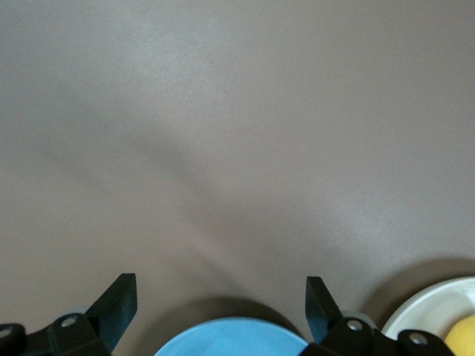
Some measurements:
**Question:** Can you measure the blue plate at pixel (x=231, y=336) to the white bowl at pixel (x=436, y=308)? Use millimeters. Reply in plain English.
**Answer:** Just about 204 mm.

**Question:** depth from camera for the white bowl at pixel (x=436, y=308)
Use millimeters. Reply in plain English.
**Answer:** Roughly 282 mm from the viewpoint.

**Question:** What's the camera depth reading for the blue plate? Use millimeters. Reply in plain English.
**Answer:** Its depth is about 284 mm.

